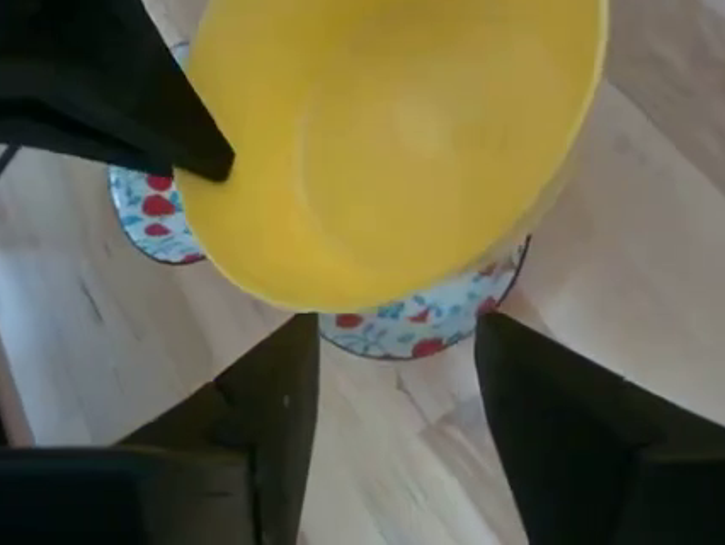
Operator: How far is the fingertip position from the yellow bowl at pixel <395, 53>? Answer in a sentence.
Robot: Measured at the fingertips, my distance to the yellow bowl at pixel <395, 53> is 3.9 inches.
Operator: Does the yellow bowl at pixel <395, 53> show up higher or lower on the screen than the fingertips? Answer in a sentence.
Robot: In the image, the yellow bowl at pixel <395, 53> appears higher than the fingertips.
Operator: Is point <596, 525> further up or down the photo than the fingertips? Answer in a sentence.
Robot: In the photo, point <596, 525> appears further down.
